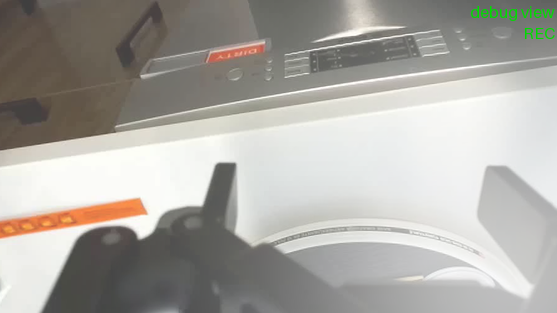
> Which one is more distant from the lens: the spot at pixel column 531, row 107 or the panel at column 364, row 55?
The panel at column 364, row 55
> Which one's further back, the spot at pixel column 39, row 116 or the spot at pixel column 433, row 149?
The spot at pixel column 39, row 116
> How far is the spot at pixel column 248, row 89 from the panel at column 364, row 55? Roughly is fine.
Roughly 0.14 metres
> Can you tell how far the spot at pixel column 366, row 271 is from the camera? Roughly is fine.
Roughly 0.56 metres
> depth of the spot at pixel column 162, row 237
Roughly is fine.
Roughly 0.12 metres
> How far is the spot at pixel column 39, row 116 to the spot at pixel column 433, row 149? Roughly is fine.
Roughly 0.50 metres
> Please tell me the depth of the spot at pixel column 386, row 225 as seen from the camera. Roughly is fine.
Roughly 0.53 metres
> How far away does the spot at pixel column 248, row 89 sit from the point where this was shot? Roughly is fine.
Roughly 0.51 metres
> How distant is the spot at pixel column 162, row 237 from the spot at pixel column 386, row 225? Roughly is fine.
Roughly 0.44 metres
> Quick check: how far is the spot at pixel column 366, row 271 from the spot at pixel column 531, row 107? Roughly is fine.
Roughly 0.26 metres
